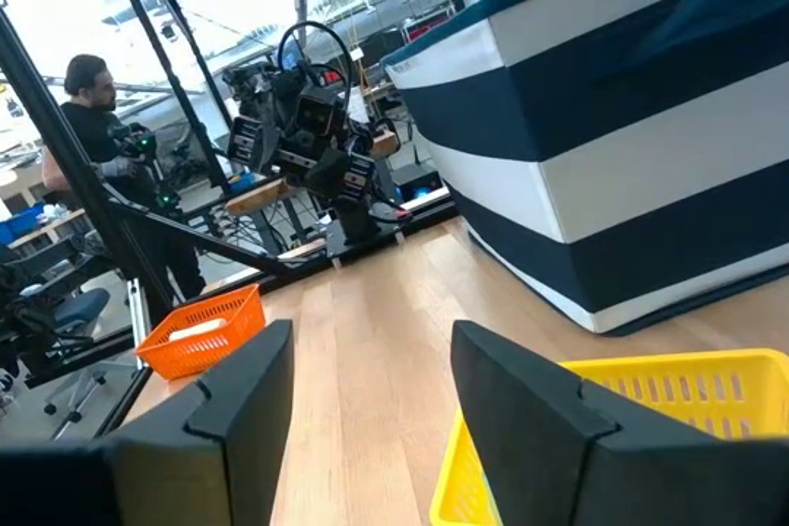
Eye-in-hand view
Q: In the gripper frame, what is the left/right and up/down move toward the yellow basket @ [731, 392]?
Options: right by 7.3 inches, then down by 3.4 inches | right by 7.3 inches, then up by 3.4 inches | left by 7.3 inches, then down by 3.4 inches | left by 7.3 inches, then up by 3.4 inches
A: right by 7.3 inches, then down by 3.4 inches
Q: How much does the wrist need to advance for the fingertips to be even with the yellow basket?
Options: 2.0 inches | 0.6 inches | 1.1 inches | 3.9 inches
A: 3.9 inches
